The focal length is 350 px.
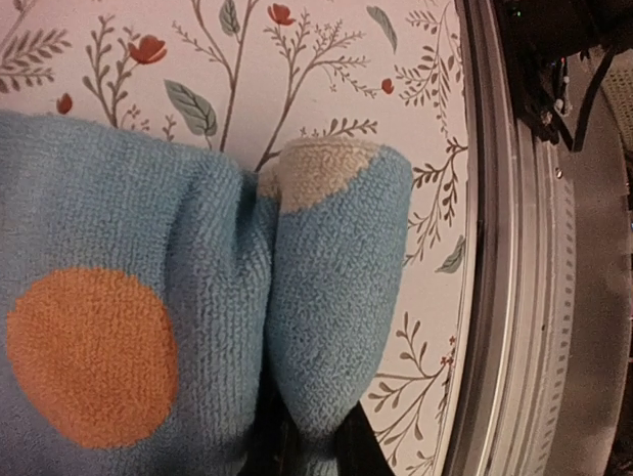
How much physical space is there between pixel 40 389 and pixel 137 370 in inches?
1.12

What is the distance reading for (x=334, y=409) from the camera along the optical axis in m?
0.074

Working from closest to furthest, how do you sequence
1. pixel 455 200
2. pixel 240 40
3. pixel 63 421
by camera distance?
pixel 63 421 < pixel 240 40 < pixel 455 200

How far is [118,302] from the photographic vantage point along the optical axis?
72 millimetres

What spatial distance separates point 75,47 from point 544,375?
1.047 feet

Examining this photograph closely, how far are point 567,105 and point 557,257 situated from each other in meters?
0.179

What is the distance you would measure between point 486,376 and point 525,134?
0.556 feet

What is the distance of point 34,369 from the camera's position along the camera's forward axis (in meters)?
0.062

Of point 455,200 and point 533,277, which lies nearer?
point 455,200

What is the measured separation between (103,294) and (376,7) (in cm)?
17.2

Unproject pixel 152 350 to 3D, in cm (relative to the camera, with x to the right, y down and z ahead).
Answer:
(-3.9, 2.7, 7.4)

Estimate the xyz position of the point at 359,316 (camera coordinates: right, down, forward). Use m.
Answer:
(0.010, 0.017, 0.076)

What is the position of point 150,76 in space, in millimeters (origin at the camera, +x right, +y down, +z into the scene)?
(-53, -51, 94)

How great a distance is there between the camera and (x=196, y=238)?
0.077 meters

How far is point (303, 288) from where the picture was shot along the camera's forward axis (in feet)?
0.248

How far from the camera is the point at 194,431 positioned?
0.075 meters

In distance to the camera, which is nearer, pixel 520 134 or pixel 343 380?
pixel 343 380

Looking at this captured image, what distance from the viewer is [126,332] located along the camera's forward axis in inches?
2.84

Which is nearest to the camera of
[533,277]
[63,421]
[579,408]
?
[63,421]

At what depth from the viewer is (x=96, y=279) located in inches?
2.76

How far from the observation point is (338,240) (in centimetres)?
7.5

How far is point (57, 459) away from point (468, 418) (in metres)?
0.201

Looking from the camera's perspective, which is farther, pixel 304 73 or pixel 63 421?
pixel 304 73
